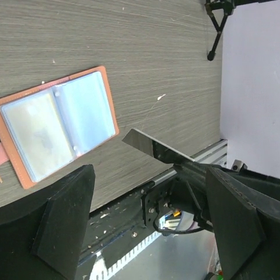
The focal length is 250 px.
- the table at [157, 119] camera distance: 47 cm
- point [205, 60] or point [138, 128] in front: point [138, 128]
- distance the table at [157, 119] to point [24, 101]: 25 cm
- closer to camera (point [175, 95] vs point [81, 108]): point [81, 108]
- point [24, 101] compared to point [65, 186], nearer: point [65, 186]
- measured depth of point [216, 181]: 12 cm
